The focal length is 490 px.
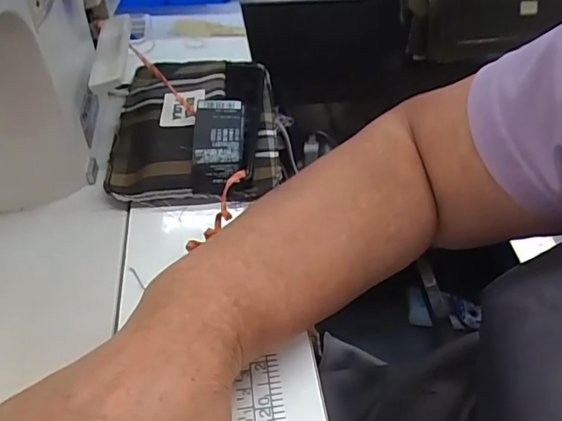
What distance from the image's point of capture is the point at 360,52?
1.004 metres

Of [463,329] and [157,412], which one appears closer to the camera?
[157,412]

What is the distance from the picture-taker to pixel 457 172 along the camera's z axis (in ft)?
0.963

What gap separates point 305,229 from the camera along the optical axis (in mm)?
268

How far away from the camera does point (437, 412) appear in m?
0.394

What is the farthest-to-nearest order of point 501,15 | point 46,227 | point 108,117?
1. point 501,15
2. point 108,117
3. point 46,227

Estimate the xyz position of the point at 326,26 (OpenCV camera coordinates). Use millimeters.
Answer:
(76, -306, 803)

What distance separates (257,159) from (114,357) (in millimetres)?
211

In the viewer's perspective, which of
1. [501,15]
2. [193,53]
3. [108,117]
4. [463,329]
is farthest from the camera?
[463,329]

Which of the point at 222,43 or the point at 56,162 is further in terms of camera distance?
the point at 222,43

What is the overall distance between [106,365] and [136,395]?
0.024m

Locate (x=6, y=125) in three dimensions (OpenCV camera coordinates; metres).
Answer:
(-0.169, -0.052, 0.306)

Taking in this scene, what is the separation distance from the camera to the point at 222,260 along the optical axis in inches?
9.57

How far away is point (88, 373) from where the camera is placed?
198mm

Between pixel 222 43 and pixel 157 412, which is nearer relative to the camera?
pixel 157 412

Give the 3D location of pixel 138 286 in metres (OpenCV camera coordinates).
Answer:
(-0.086, 0.046, 0.296)

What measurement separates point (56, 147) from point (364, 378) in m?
0.337

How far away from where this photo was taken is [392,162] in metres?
0.303

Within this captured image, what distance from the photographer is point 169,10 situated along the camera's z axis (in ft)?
1.941

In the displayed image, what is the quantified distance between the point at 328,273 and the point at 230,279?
0.054 metres

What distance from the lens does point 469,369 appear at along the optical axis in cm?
40.4

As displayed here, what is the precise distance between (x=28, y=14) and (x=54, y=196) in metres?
0.125

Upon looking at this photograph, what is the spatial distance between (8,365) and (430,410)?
0.310 meters
